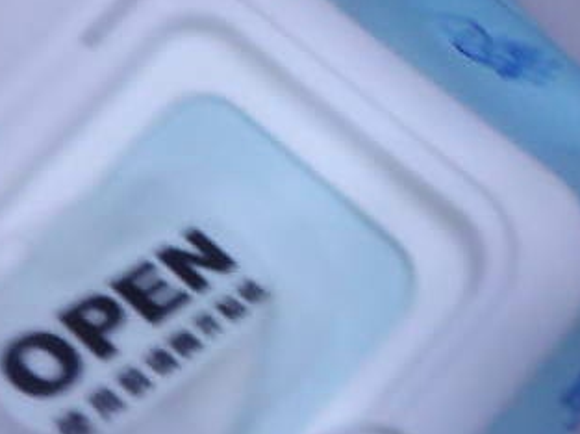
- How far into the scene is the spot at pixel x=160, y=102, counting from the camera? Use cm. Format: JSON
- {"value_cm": 13.9}
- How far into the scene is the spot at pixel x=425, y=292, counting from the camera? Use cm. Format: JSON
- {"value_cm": 12.9}
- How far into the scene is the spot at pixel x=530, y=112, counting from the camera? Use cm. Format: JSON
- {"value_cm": 16.6}
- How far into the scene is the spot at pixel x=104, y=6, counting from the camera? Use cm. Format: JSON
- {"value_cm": 14.3}
